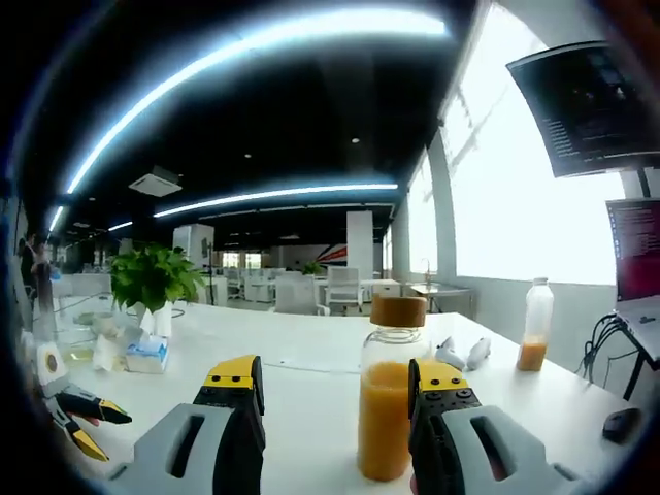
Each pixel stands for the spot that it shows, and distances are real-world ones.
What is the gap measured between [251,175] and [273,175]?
44.0cm

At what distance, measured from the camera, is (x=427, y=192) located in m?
3.060

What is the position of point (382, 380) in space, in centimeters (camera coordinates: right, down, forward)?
(3.5, 10.5, 16.1)

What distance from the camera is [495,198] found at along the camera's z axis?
4.213ft

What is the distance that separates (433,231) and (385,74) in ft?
7.046

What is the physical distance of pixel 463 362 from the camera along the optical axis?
0.400 meters

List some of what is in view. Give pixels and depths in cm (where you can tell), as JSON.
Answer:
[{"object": "potted plant", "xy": [155, 278], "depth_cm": 47.1}, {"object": "laptop", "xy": [639, 258]}]

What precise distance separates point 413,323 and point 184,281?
0.685 metres

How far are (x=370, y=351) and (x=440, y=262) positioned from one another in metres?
2.694

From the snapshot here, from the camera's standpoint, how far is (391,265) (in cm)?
509.1

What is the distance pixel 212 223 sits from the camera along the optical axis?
5023 mm

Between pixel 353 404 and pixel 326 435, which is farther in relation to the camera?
pixel 353 404

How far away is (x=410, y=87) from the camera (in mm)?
1916

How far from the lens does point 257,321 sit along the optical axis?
89.9cm

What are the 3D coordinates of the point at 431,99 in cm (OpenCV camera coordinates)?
(115.0, -197.2, 207.5)

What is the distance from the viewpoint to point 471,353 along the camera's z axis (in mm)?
423

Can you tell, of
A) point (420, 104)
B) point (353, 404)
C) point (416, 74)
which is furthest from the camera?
point (420, 104)

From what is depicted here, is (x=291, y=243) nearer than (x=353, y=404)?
No
